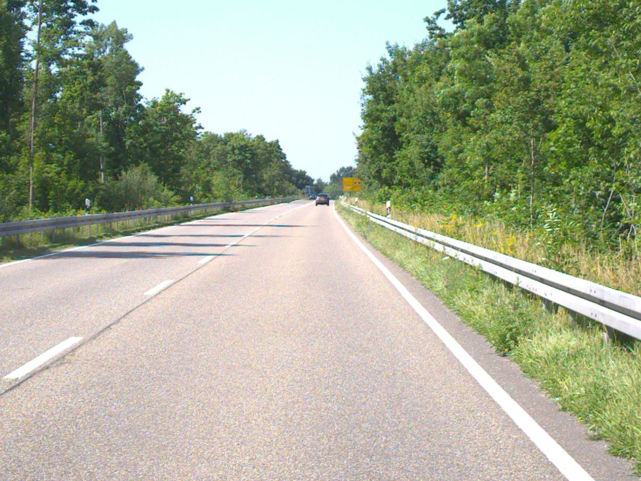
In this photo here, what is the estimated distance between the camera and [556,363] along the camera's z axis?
14350mm

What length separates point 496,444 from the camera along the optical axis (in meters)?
10.8

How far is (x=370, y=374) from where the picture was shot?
14987mm

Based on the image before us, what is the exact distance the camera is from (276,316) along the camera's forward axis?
2148cm

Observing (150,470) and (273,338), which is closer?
(150,470)

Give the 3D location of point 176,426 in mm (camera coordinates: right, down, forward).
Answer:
(-923, 1189, 11443)

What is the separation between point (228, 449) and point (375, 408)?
93.0 inches

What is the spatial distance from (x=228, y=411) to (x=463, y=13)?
187ft

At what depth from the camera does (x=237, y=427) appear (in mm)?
11493

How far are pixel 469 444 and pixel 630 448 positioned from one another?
1.04 m

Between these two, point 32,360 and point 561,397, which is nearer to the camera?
point 561,397

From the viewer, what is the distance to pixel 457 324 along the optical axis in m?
20.6

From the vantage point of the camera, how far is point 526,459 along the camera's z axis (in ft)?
33.5

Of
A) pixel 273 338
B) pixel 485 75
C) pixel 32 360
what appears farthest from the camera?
pixel 485 75

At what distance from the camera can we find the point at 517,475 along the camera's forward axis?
9.66 metres

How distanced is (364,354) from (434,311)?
19.5ft

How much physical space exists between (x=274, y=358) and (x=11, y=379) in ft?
9.67

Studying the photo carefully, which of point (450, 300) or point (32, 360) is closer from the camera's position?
point (32, 360)

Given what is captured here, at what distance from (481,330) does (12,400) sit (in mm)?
7879

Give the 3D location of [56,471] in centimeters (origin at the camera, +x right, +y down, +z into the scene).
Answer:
(-144, 125, 972)

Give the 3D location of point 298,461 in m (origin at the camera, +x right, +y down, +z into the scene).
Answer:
(-0.13, 1.25, 10.16)

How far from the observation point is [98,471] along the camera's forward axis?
983 cm

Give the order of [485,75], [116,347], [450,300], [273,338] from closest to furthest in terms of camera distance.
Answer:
1. [116,347]
2. [273,338]
3. [450,300]
4. [485,75]
